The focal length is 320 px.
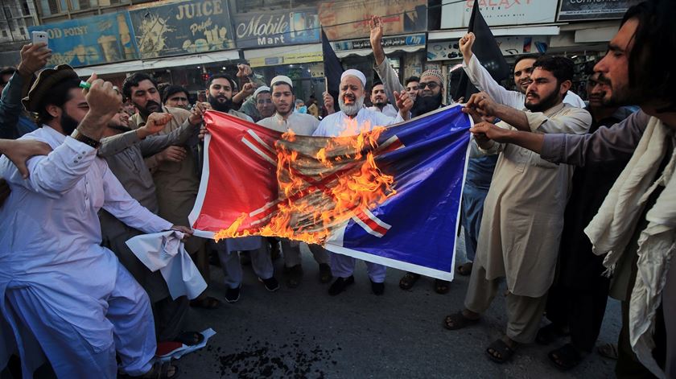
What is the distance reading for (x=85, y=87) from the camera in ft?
6.60

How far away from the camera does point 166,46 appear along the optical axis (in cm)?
1756

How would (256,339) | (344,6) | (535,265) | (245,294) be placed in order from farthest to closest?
(344,6) → (245,294) → (256,339) → (535,265)

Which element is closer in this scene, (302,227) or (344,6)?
(302,227)

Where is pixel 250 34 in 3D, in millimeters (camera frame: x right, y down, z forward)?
(-4450, -7916, 16281)

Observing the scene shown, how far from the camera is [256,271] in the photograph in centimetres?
392

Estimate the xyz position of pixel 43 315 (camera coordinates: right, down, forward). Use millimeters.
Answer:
(-1933, 823, 2094)

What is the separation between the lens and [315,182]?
3.28 m

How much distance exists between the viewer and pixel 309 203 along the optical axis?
3252 mm

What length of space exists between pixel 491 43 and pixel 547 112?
202 cm

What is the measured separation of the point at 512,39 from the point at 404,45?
4641 millimetres

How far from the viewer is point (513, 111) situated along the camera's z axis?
2.30m

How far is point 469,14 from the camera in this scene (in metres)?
13.9

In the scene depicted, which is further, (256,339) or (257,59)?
(257,59)

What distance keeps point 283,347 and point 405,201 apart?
1755mm

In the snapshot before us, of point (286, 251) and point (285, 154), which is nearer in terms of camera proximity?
point (285, 154)

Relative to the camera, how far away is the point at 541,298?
2.61 m

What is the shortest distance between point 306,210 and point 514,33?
47.8 ft

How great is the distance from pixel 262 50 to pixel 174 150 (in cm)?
1478

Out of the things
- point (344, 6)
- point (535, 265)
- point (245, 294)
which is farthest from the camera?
point (344, 6)

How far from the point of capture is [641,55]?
1.46 meters

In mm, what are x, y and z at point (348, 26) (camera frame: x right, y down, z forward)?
(514, -7727, 15109)

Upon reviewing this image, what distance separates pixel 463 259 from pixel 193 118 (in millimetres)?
3772
